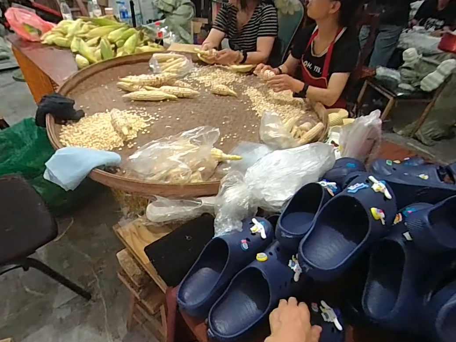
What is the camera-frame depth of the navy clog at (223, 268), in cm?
60.2
